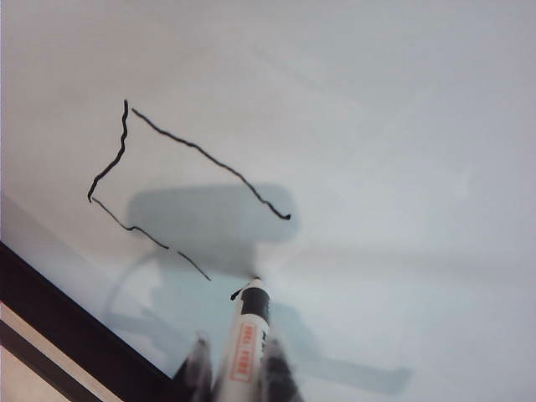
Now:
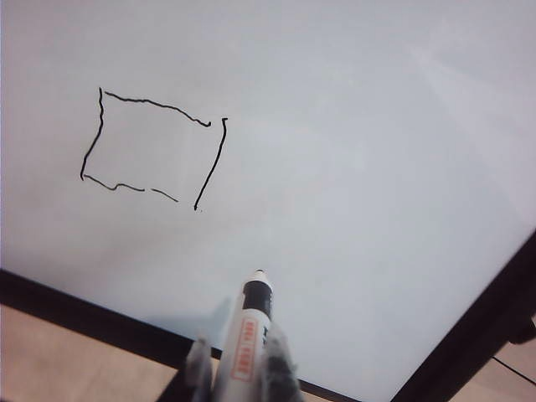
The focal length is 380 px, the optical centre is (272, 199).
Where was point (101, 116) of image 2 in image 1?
[123, 140]
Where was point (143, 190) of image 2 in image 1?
[167, 248]
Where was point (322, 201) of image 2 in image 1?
[438, 385]
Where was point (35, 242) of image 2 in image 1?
[33, 236]
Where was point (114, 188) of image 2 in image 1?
[129, 229]
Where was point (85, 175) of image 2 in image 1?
[93, 198]
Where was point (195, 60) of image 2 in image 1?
[295, 117]
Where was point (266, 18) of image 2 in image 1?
[484, 94]
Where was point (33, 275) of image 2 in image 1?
[31, 263]
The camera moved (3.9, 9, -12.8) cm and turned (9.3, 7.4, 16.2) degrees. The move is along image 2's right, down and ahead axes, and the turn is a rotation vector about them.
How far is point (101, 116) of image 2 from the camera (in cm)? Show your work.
Match in image 1: (123, 140)
Lens distortion: small
Corrected for the turn = (123, 140) rotated by (-9.3, -7.4, -16.2) degrees = (62, 253)
Parallax in y = 253 − 116 = 137 px
Pixels from centre = 253 − 199 = 54 px
Depth = (focal length × move down − pixels from centre × move ahead) / parallax = (380 × 9 − 54 × (-12.8)) / 137 = (3420 − (-691.2)) / 137 = 4111.2 / 137 = 30.0 cm
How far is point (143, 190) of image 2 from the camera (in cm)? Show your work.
Match in image 1: (167, 248)
Lens distortion: small
Corrected for the turn = (167, 248) rotated by (-9.3, -7.4, -16.2) degrees = (136, 353)
Parallax in y = 353 − 190 = 163 px
Pixels from centre = 353 − 199 = 154 px
Depth = (focal length × move down − pixels from centre × move ahead) / parallax = (380 × 9 − 154 × (-12.8)) / 163 = (3420 − (-1971.2)) / 163 = 5391.2 / 163 = 33.1 cm
